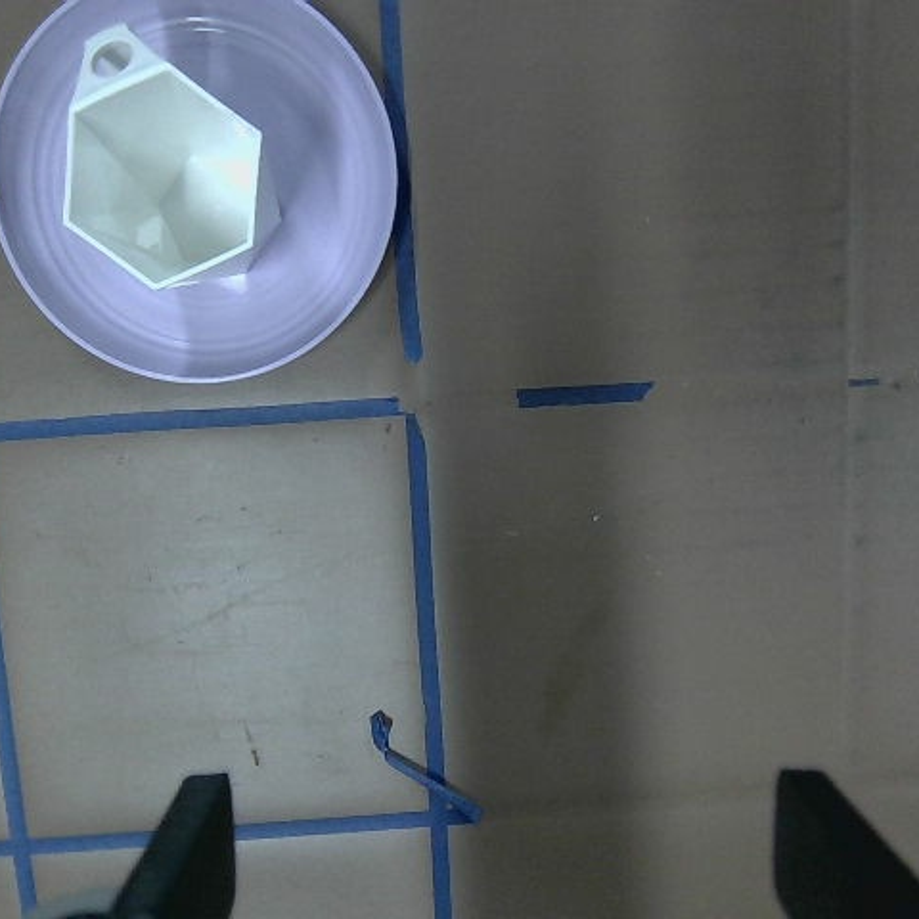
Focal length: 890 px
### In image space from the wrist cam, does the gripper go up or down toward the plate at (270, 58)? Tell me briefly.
It's up.

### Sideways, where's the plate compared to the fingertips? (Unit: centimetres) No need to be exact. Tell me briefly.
Probably 10 centimeters left.

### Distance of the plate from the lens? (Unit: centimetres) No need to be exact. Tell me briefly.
Approximately 45 centimeters.

